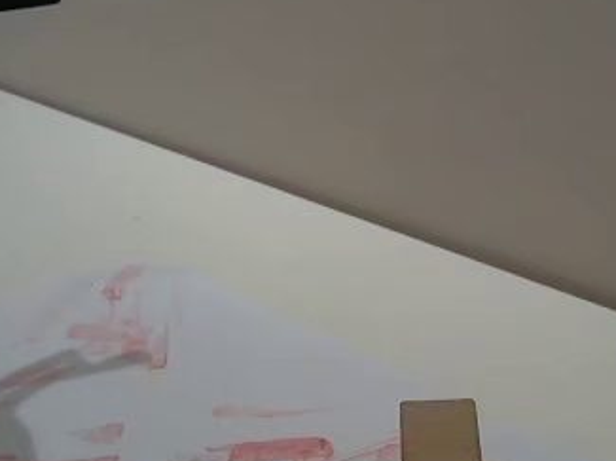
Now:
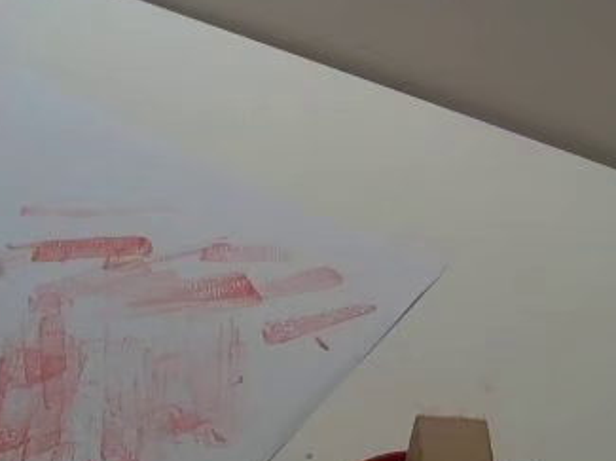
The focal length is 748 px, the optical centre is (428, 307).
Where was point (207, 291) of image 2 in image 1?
out of view
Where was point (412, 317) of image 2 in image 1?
out of view
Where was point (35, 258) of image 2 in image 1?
out of view
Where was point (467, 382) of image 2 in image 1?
out of view
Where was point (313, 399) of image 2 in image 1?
out of view
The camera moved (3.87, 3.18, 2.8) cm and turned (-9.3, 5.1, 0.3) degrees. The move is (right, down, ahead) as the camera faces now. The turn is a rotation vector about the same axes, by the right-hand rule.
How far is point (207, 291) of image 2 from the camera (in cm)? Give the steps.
Match in image 1: out of view, so can't triangulate
Estimated depth ≈ 27.2 cm
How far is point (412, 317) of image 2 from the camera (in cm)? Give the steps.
Match in image 1: out of view, so can't triangulate
Estimated depth ≈ 27.5 cm
